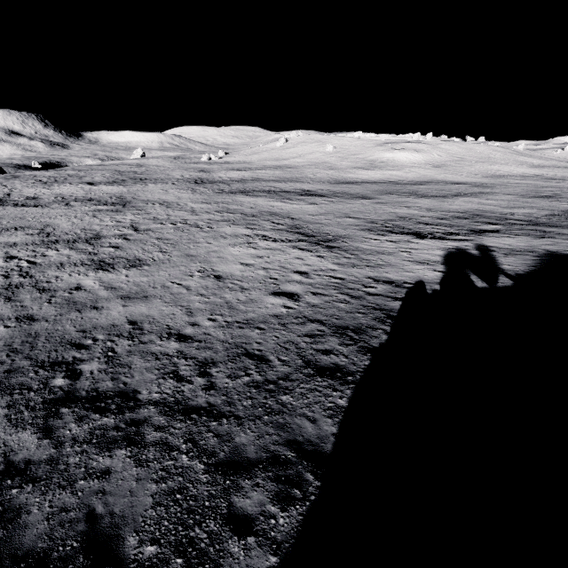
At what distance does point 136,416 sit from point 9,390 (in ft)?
14.9

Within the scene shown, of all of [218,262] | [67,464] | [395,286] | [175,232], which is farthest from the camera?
[175,232]

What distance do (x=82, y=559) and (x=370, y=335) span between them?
952 cm

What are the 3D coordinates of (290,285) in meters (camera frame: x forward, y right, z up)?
(15.62, 0.37, -0.07)

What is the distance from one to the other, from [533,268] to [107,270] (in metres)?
25.8

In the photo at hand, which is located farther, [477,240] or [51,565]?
[477,240]

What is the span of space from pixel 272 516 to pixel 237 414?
8.90ft

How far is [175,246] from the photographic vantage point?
21.7 m

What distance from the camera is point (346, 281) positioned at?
52.4 feet

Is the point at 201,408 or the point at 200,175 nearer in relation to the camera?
the point at 201,408

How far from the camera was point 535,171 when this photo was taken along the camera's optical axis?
7194 cm

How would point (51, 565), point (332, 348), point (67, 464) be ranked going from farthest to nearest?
point (332, 348)
point (67, 464)
point (51, 565)

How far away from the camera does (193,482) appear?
19.1ft

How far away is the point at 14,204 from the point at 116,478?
145 feet

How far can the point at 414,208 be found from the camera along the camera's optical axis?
35.4 meters

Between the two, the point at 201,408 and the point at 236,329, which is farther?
the point at 236,329

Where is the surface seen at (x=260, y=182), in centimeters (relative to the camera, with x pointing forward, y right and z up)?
(5719, -474, 2046)

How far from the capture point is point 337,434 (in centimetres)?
678

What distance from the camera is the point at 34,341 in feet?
36.5

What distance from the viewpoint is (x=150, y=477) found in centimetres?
601

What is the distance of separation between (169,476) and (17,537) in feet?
8.41

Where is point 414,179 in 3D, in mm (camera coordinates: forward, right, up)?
(62719, 28713, 23030)

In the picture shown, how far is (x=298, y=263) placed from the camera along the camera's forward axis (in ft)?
61.5
